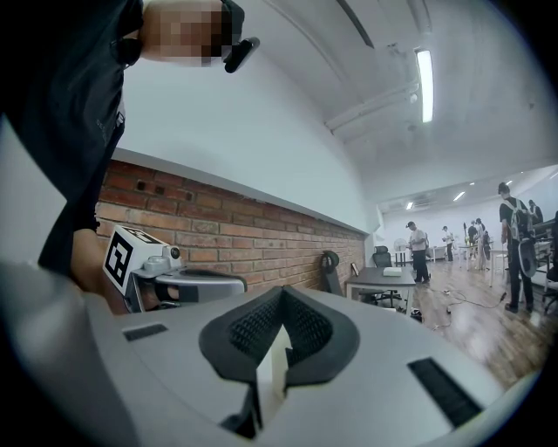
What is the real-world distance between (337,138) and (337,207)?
56.59 inches

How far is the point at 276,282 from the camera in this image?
28.93 inches

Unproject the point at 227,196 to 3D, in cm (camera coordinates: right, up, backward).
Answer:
(-25.5, 11.8, -59.9)

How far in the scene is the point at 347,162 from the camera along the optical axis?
1945 mm

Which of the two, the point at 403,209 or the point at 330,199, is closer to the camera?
the point at 330,199

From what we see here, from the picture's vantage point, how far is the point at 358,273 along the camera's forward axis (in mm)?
1676

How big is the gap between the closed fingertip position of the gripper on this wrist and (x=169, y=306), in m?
0.132

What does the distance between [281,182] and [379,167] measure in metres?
2.995

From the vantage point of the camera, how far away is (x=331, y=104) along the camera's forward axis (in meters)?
1.462

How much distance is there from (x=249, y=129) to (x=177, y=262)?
2.197 feet

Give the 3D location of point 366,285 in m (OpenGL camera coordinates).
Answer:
(0.974, -0.728, -1.259)

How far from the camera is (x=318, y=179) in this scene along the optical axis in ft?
3.318

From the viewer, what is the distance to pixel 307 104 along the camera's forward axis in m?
1.238

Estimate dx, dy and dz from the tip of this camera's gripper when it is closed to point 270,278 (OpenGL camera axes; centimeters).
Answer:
(-4.9, -27.0, -60.3)

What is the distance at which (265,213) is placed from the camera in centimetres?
75.3

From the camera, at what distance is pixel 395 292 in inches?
76.00

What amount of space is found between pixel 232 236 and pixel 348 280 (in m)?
1.529

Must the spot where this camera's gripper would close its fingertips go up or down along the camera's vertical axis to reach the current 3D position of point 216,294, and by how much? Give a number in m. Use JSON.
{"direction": "down", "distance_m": 0.028}

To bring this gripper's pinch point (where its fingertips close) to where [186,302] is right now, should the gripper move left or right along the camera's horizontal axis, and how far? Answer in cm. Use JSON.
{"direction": "left", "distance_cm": 10.1}

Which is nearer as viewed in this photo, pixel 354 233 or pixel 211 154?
pixel 211 154

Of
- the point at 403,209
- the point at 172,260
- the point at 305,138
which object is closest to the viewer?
the point at 172,260

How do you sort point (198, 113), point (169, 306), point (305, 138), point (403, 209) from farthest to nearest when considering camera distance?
point (403, 209)
point (305, 138)
point (198, 113)
point (169, 306)

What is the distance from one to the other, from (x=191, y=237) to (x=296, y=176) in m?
0.659

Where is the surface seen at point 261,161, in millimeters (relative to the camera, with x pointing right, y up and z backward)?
(-94, 288, -604)

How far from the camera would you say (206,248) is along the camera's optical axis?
501mm

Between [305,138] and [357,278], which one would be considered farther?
[357,278]

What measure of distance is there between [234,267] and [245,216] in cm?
25.7
